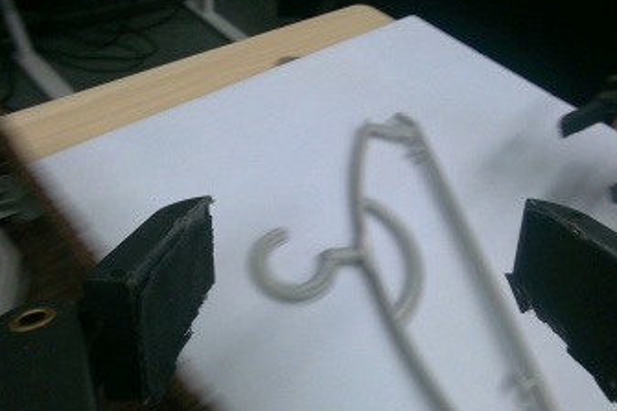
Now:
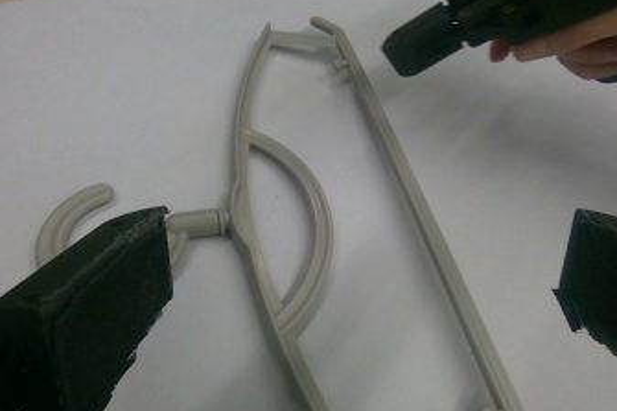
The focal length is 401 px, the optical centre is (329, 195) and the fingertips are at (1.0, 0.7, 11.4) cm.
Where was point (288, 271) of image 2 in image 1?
[397, 288]
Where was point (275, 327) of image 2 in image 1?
[393, 320]
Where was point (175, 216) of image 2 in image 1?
[331, 251]
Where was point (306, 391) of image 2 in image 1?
[418, 361]
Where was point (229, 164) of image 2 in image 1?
[353, 217]
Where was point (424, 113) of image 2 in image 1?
[477, 185]
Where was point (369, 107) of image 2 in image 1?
[440, 181]
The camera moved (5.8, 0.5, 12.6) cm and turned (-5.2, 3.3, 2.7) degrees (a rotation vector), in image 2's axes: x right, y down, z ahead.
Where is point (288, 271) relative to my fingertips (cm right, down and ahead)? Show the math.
Same point in image 1: (397, 288)
Lens distortion: small
Corrected for the turn = (397, 288) rotated by (5.2, -3.3, -2.7) degrees = (376, 247)
Shift in x = 376 - 288 = 88 px
Pixels from centre = 376 - 329 = 47 px
Depth = (focal length * move right - pixels from centre * move ahead) / shift = (401 * 5.8 - 47 * 12.6) / 88 = (2325.8 - 592.2) / 88 = 1733.6 / 88 = 19.7 cm
Right of the camera = (x - centre x) * depth / focal length = (288 - 329) * 19.7 / 401 = -2.0 cm
Down from the camera = (y - centre y) * depth / focal length = (271 - 195) * 19.7 / 401 = 3.7 cm
Offset = (right, down, depth) - fingertips = (-2.0, 3.7, 19.7) - (1.0, 0.7, 11.4) = (-3.0, 3.0, 8.3) cm
Between the fingers? no
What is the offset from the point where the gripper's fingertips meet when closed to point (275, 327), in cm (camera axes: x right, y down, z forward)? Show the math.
Same point in image 1: (393, 320)
Lens distortion: small
Corrected for the turn = (393, 320) rotated by (5.2, -3.3, -2.7) degrees = (373, 278)
Shift in x = 373 - 275 = 98 px
Pixels from centre = 373 - 329 = 44 px
Depth = (focal length * move right - pixels from centre * move ahead) / shift = (401 * 5.8 - 44 * 12.6) / 98 = (2325.8 - 554.4) / 98 = 1771.4 / 98 = 18.1 cm
Right of the camera = (x - centre x) * depth / focal length = (275 - 329) * 18.1 / 401 = -2.4 cm
Down from the camera = (y - centre y) * depth / focal length = (327 - 195) * 18.1 / 401 = 6.0 cm
Offset = (right, down, depth) - fingertips = (-2.4, 6.0, 18.1) - (1.0, 0.7, 11.4) = (-3.4, 5.3, 6.7) cm
Between the fingers? no
